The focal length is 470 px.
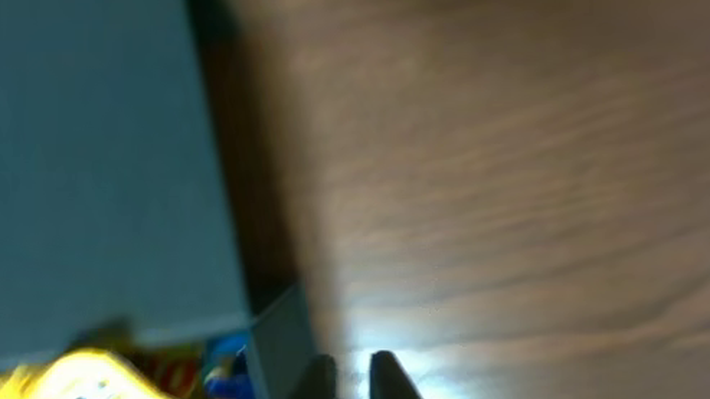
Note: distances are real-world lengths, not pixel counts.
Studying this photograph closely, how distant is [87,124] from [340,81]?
0.123m

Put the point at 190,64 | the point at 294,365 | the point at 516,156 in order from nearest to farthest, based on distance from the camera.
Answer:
the point at 190,64 → the point at 294,365 → the point at 516,156

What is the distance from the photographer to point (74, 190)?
18.4cm

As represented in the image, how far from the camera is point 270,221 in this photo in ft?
0.849

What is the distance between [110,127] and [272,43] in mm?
103

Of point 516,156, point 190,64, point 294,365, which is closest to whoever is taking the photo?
point 190,64

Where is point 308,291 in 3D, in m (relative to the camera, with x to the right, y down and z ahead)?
(-0.026, 0.052, 0.259)

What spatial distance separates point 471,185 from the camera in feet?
0.803

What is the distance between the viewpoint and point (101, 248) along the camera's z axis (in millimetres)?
183

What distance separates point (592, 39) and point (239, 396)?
0.239m

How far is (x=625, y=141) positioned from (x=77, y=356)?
0.267m

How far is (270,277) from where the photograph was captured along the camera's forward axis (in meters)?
0.261

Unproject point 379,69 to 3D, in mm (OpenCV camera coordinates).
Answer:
(13, -67, 247)

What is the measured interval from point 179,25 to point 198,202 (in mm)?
67

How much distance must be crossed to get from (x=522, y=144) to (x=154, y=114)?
0.569 feet

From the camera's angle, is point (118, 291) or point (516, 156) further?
point (516, 156)

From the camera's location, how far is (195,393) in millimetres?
204

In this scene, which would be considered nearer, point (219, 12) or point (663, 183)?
point (663, 183)

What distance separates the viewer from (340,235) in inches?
10.03

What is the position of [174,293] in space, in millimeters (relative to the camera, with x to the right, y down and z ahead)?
(-70, 37, 179)

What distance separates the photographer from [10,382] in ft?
0.651

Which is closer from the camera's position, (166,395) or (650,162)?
(166,395)

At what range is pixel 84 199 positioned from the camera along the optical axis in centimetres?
18.4
